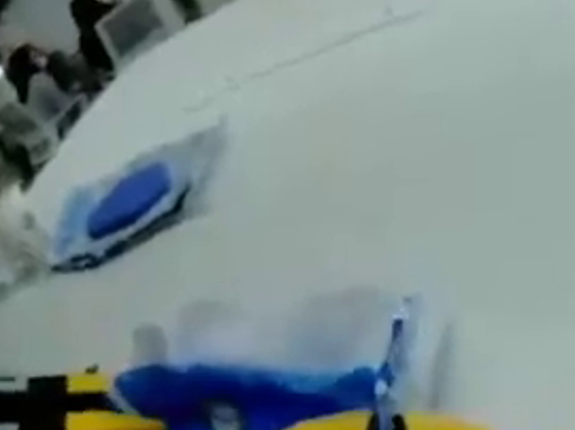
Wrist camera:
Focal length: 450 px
The camera is separated from pixel 409,58 by 0.345 m.
For pixel 152,128 versus pixel 35,196, closer to the camera is pixel 152,128.
Pixel 392,201 appears at a camera distance of 0.238 m.
Of pixel 282,7 and pixel 28,139, the camera is closer to pixel 282,7.
